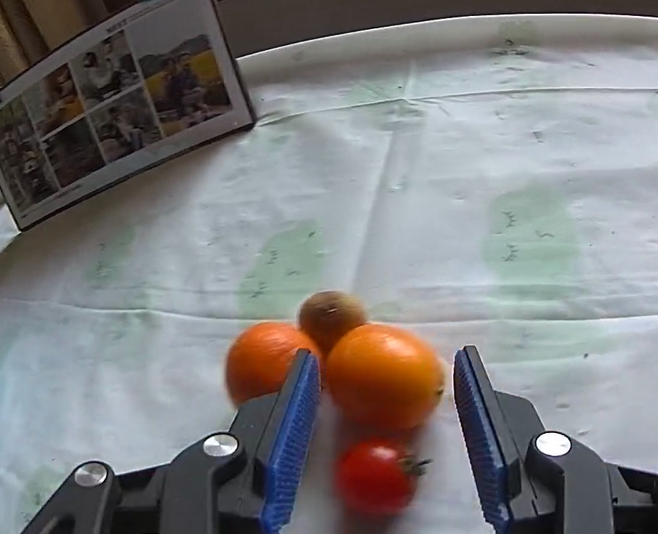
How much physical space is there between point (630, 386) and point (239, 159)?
0.958 feet

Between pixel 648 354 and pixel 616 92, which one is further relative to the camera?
pixel 616 92

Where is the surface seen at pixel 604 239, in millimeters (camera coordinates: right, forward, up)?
(126, 177, 12)

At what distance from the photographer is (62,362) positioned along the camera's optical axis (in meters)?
0.243

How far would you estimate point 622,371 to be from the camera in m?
0.136

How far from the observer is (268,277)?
0.765 feet

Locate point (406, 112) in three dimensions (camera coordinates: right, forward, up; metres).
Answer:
(0.053, 0.298, 0.108)

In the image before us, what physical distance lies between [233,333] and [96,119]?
276 millimetres

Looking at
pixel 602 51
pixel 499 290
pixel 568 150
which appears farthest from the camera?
pixel 602 51

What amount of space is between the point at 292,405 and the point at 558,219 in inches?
6.34

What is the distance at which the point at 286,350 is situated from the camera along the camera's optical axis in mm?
156

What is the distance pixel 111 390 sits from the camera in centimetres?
21.5

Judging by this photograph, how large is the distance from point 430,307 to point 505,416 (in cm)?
10.2

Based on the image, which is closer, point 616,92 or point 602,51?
point 616,92

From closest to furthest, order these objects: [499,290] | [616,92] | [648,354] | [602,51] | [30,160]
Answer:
[648,354] → [499,290] → [616,92] → [602,51] → [30,160]

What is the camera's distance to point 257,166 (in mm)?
312

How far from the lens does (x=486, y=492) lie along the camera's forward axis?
75 millimetres

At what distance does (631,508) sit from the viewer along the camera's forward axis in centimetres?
5.8

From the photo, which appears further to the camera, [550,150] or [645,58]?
[645,58]

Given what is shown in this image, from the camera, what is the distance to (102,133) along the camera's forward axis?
36.3 centimetres

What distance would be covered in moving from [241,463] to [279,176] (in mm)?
236

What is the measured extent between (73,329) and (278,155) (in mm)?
188

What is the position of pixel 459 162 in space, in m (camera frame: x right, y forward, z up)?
(0.074, 0.244, 0.060)
